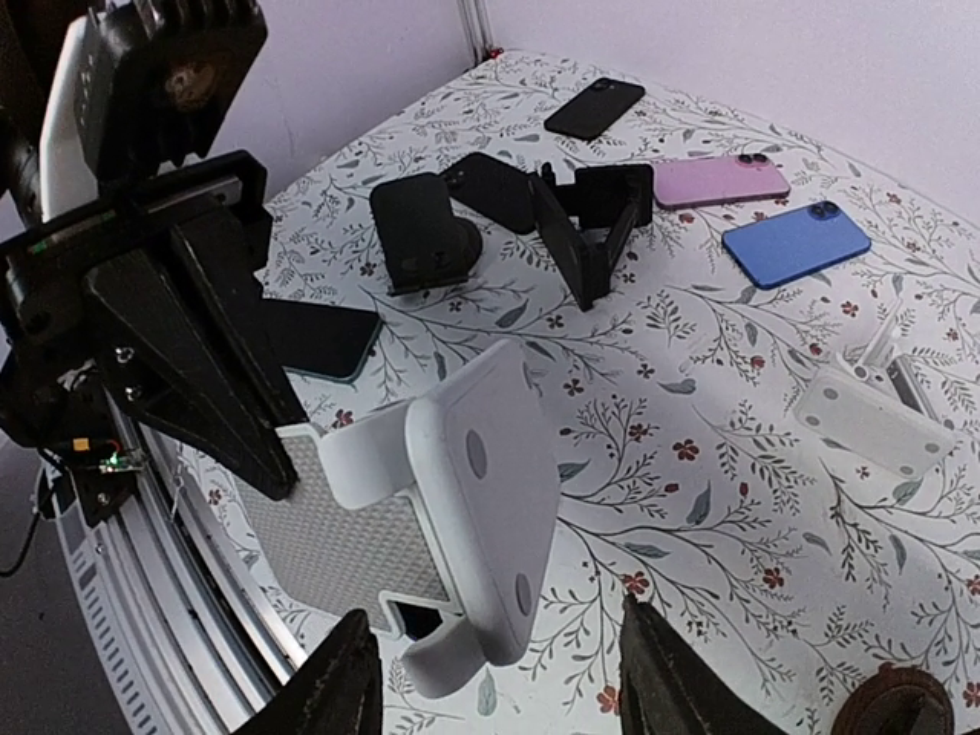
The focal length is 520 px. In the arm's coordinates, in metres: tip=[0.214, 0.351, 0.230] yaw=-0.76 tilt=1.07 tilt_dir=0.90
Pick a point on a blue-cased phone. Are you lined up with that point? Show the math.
Blue-cased phone: at (781, 248)
Spot straight below the gripper: (508, 636)
Gap right in the image ≈ 0.223 m
Gap up in the image ≈ 0.301 m
Image right, in the arm's axes = (cos(yaw), sin(yaw)) = (cos(-0.76), sin(-0.76)) = (0.725, -0.689)
Image up, in the arm's axes = (-sin(yaw), cos(yaw)) = (0.689, 0.725)
Move = gap right × image right + gap up × image up = 0.223 × (0.725, -0.689) + 0.301 × (0.689, 0.725) = (0.369, 0.065) m
New position = tip + move = (0.214, 0.351) + (0.369, 0.065) = (0.583, 0.416) m
Length of the move = √(0.369² + 0.065²) = 0.375 m
Lined up (within 0.02 m)? 0.375 ≥ 0.02, so no
